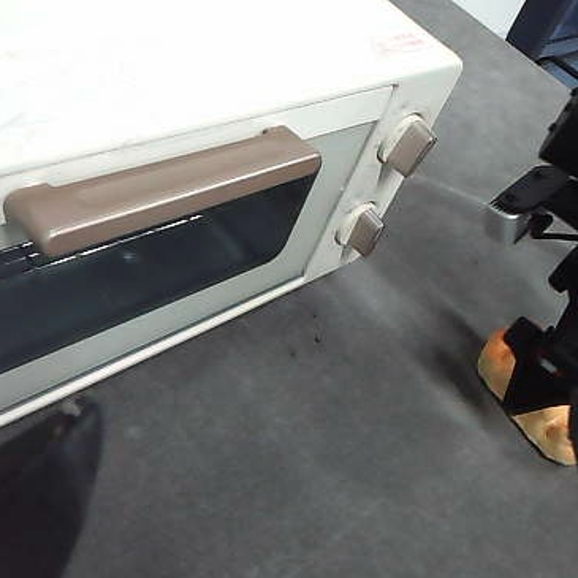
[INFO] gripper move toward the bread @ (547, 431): right: 5.6 in, down: 8.9 in and forward: 12.3 in
